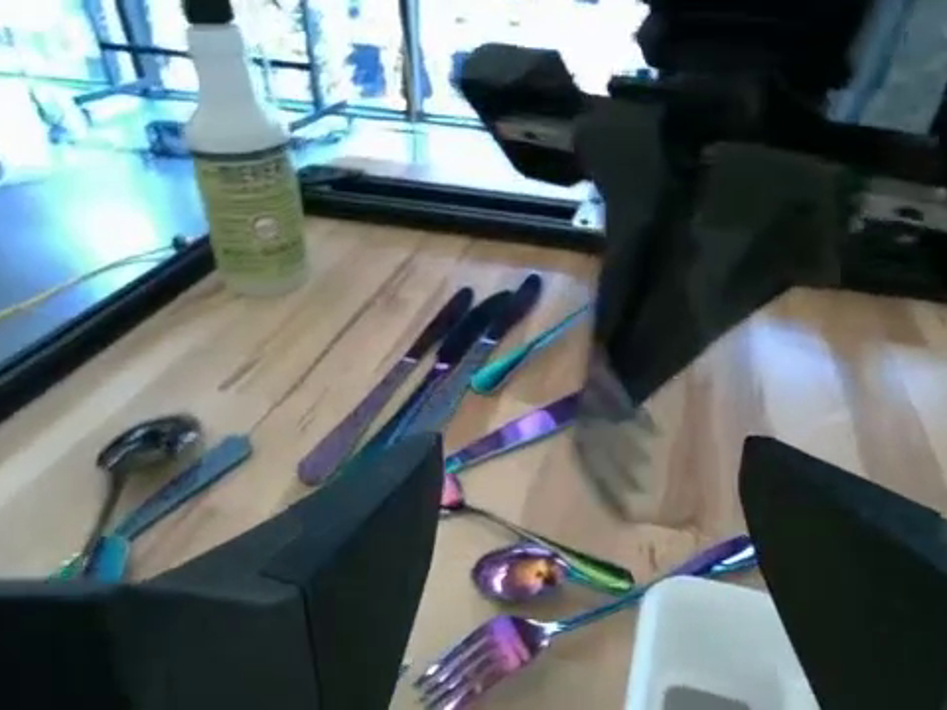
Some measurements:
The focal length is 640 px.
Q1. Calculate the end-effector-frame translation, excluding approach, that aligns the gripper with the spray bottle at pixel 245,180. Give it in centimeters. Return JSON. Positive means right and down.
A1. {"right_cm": -21.0, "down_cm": -2.2}

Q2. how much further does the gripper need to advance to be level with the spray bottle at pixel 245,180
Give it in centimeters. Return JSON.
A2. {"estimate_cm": 36.1}

